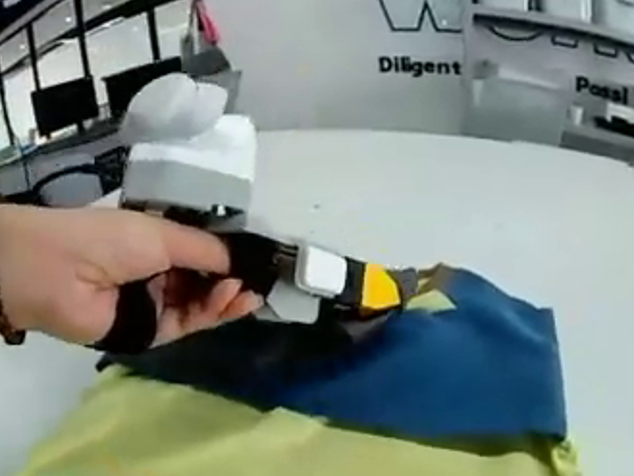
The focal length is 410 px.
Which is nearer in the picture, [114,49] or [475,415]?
[475,415]

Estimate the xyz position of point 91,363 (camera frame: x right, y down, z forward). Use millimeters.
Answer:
(-185, 95, 284)

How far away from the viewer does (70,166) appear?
198.3 cm

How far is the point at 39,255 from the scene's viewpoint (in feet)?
0.502

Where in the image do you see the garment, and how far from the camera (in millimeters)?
[299, 469], 192 millimeters

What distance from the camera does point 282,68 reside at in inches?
105.45

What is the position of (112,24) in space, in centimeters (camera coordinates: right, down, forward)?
(-204.0, -234.2, 344.1)

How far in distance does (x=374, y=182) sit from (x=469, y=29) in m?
1.577

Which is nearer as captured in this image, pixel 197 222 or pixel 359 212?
pixel 197 222

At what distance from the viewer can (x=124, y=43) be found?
3501mm

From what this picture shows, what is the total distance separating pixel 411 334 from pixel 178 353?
17.3 centimetres

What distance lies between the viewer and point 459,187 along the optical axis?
60.8 centimetres

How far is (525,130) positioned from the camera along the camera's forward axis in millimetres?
1717

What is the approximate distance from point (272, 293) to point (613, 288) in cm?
35.1

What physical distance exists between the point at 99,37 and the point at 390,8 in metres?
3.074

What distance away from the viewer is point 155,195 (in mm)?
179

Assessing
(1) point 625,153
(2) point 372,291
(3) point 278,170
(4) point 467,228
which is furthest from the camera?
(1) point 625,153

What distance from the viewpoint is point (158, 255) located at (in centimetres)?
18.1
